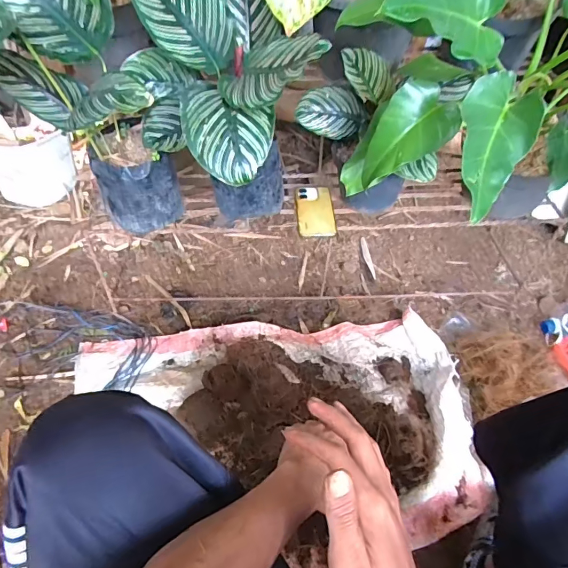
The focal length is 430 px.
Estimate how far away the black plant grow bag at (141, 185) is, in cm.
81.4
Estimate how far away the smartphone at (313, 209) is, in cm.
90.8
